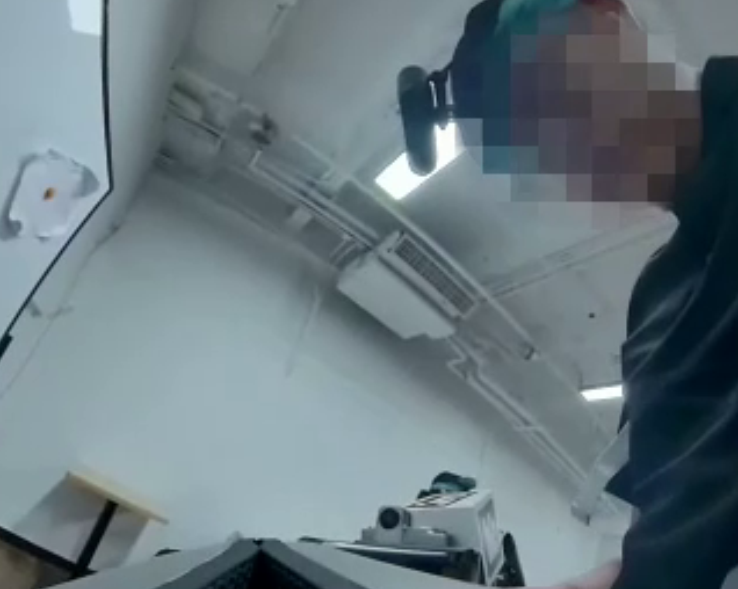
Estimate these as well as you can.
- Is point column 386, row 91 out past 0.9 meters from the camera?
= Yes.
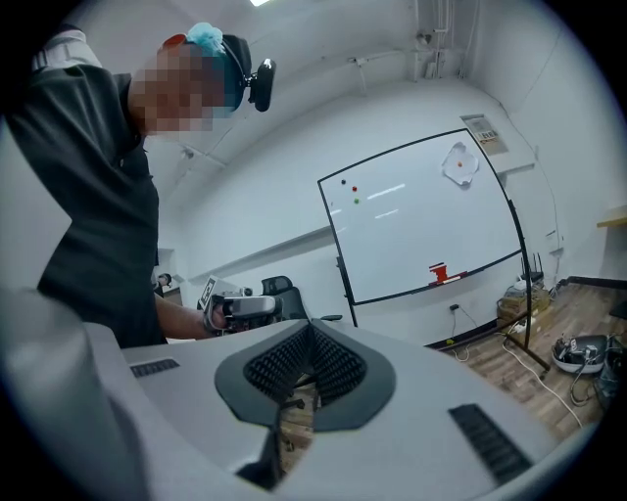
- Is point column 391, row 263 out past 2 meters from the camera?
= No.
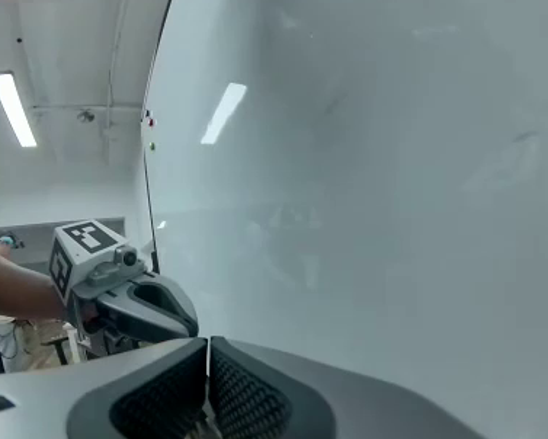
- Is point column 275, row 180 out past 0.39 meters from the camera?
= No.
